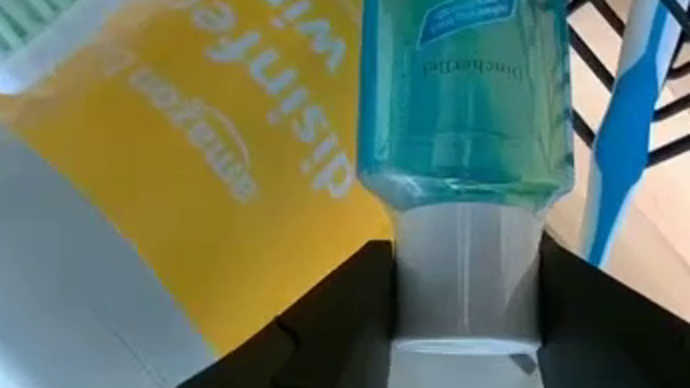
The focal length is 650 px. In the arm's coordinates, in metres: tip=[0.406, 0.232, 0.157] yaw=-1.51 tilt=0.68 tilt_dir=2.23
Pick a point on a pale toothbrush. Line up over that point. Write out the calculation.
Pale toothbrush: at (623, 141)
Where the gripper would land: (611, 69)
Offset right in the image ~ 0.011 m
Offset up in the image ~ -0.006 m
Image right, in the arm's axes = (cos(yaw), sin(yaw)) = (cos(-1.51), sin(-1.51)) = (0.061, -0.998)
Image up, in the arm's axes = (-sin(yaw), cos(yaw)) = (0.998, 0.061)
Move = offset right * image right + offset up * image up = 0.011 * (0.061, -0.998) + (-0.006) * (0.998, 0.061) = (-0.005, -0.011) m
Target = tip + move = (0.406, 0.232) + (-0.005, -0.011) = (0.401, 0.221) m
Distance to move = sqrt((-0.005)**2 + (-0.011)**2) = 0.012 m
Lined up before the move (within 0.02 m)? 0.012 < 0.02, so yes
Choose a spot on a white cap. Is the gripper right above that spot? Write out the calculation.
White cap: at (467, 243)
Where the gripper would land: (611, 69)
Offset right in the image ~ 0.005 m (measured parallel to the ground, though from here the point appears left of the landing spot)
Offset up in the image ~ 0.017 m (measured parallel to the ground, though from here the point appears below the landing spot)
Image right, in the arm's axes = (cos(yaw), sin(yaw)) = (cos(-1.51), sin(-1.51)) = (0.061, -0.998)
Image up, in the arm's axes = (-sin(yaw), cos(yaw)) = (0.998, 0.061)
Move = offset right * image right + offset up * image up = 0.005 * (0.061, -0.998) + 0.017 * (0.998, 0.061) = (0.017, -0.004) m
Target = tip + move = (0.406, 0.232) + (0.017, -0.004) = (0.423, 0.228) m
Distance to move = sqrt(0.017**2 + (-0.004)**2) = 0.017 m
Lined up (within 0.02 m)? 0.017 < 0.02, so yes
